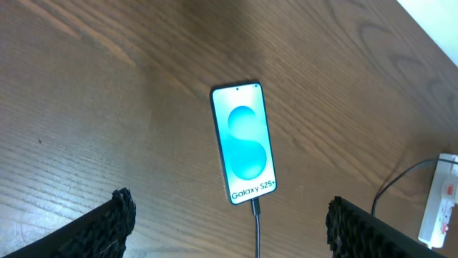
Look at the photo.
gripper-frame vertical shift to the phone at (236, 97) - down by 1 inch
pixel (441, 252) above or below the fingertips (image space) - below
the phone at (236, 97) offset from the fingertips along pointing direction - 9 inches
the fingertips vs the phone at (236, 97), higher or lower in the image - lower
